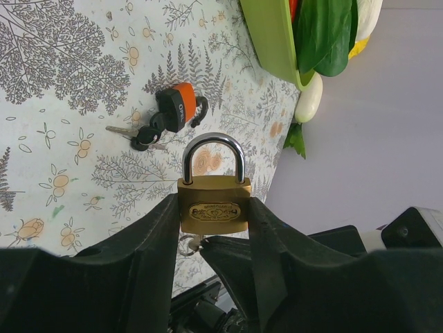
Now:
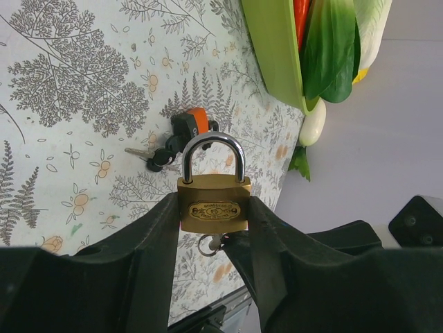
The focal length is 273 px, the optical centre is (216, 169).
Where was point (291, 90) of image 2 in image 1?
[285, 64]
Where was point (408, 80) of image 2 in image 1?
[408, 52]
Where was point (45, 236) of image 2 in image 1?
[24, 219]
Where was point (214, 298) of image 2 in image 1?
[209, 275]
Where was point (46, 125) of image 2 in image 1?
[15, 102]
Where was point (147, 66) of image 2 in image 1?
[126, 37]
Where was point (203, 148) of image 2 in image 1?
[192, 127]
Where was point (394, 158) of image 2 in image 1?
[390, 134]
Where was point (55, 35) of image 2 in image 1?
[16, 0]
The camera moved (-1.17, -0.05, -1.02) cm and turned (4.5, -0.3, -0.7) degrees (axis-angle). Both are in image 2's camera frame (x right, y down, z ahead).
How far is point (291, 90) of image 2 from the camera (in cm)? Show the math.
Same point in image 1: (285, 64)
Lens distortion: small
Corrected for the turn = (285, 64) rotated by (-4.5, 0.3, 0.7) degrees = (286, 89)
Parallax in x = 286 - 291 = -5 px, too small to triangulate
Depth by eye ~ 42.3 cm
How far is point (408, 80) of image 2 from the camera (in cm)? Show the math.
Same point in image 1: (408, 52)
Lens distortion: small
Corrected for the turn = (408, 52) rotated by (-4.5, 0.3, 0.7) degrees = (406, 78)
Parallax in x = 406 - 408 = -2 px, too small to triangulate
Depth by eye ~ 67.6 cm
